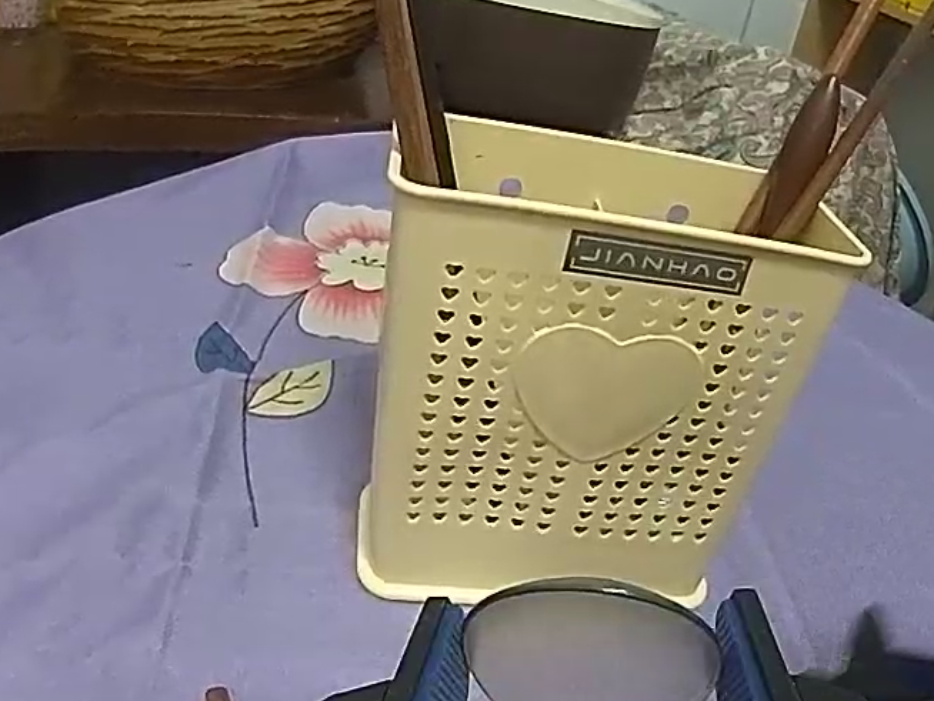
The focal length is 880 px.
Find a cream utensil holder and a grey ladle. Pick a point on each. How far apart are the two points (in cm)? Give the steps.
Cream utensil holder: at (597, 347), depth ≈ 25.3 cm
Grey ladle: at (591, 691), depth ≈ 12.2 cm
Offset across the image ≈ 5.6 cm
Depth offset = 25.3 − 12.2 = 13.1 cm
Straight-line distance = √(offset across the image² + depth offset²) = √(5.6² + 13.1²) = 14.2 cm
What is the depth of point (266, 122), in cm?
70.9
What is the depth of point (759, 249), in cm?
24.1
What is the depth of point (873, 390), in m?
0.516
